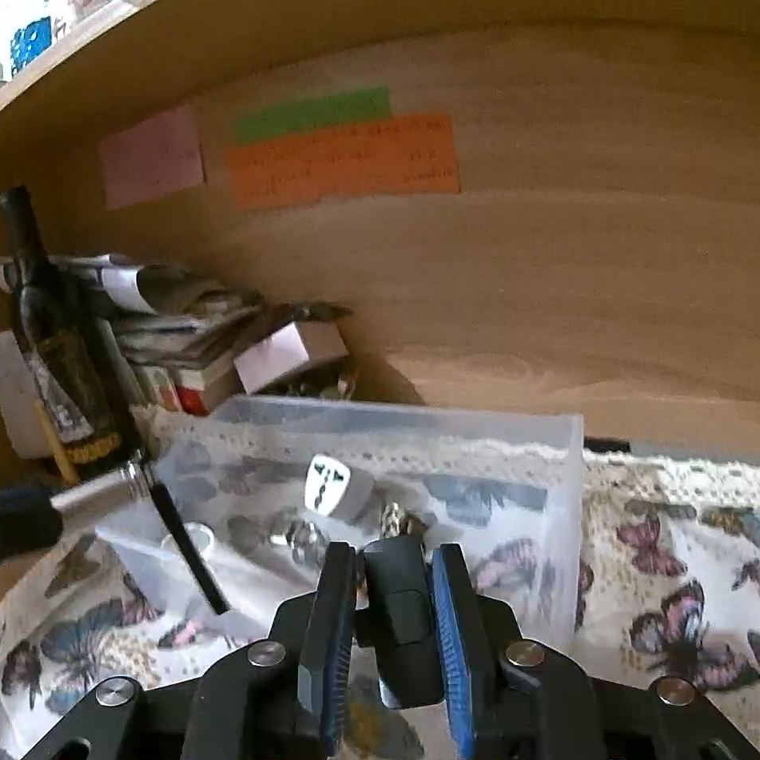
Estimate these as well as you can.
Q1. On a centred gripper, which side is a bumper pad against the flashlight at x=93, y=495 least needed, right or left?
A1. Right.

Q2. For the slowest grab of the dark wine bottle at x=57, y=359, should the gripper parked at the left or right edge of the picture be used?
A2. Right.

